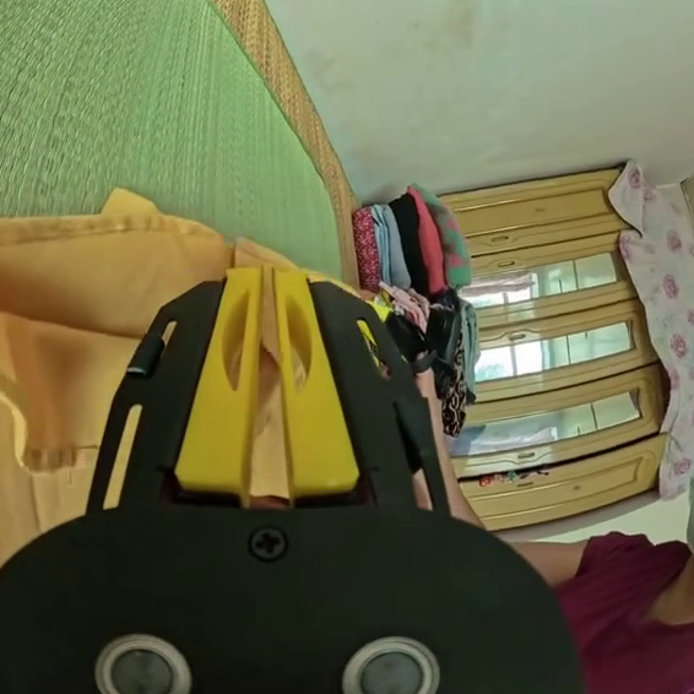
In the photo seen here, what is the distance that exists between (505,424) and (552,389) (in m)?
0.417

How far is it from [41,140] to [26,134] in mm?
14

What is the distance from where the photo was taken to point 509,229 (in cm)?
233.8

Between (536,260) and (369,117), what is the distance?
1.610 meters

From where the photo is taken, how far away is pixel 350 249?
1649 millimetres

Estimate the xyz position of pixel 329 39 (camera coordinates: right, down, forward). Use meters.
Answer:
(-0.001, -1.073, 0.911)

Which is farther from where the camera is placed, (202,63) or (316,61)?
(316,61)

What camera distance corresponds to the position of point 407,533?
0.192 ft

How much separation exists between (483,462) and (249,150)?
2.476 meters

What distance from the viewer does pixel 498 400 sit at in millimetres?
2426

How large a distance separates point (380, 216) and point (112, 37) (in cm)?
175.4

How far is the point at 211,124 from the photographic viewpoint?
41.6cm

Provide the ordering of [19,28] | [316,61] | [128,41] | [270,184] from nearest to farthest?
[19,28] → [128,41] → [270,184] → [316,61]

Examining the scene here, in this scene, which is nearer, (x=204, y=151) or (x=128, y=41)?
(x=128, y=41)

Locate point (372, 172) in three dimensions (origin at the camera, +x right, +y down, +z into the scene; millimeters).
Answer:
(193, -1063, 1968)

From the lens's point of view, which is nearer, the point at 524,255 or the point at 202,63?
the point at 202,63

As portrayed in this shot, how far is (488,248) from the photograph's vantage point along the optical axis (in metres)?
2.375

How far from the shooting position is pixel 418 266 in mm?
1825

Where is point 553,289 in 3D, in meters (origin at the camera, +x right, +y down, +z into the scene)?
(1.529, -0.344, 2.317)

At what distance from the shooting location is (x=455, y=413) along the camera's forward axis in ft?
4.049

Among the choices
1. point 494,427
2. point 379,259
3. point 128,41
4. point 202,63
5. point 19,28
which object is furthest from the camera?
point 494,427

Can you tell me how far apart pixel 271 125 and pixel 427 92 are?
3.381 ft

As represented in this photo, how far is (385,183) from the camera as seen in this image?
7.014 ft
